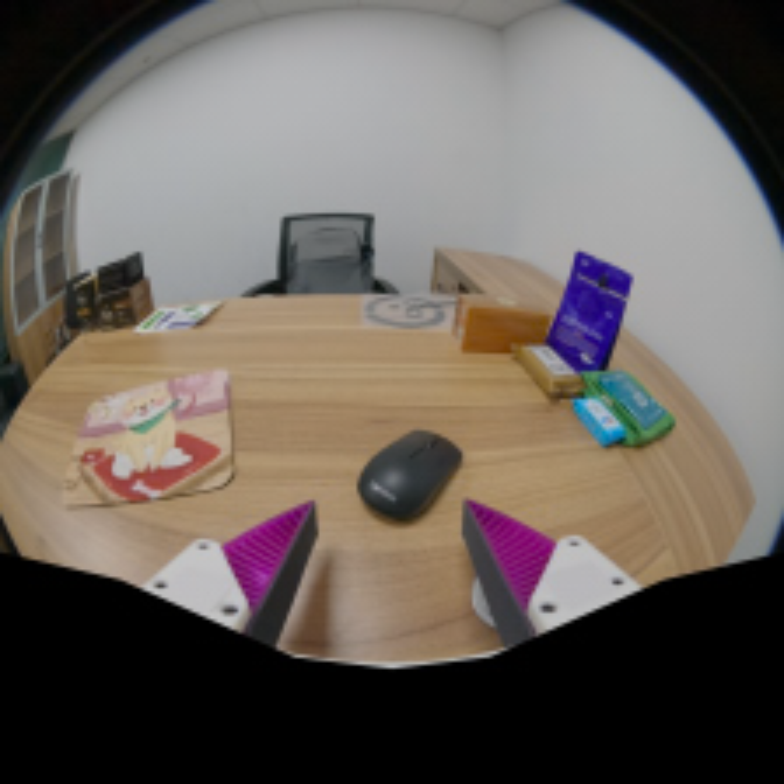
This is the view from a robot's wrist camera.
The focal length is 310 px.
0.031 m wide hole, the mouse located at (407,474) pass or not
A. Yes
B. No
B
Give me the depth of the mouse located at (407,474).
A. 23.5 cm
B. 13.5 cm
A
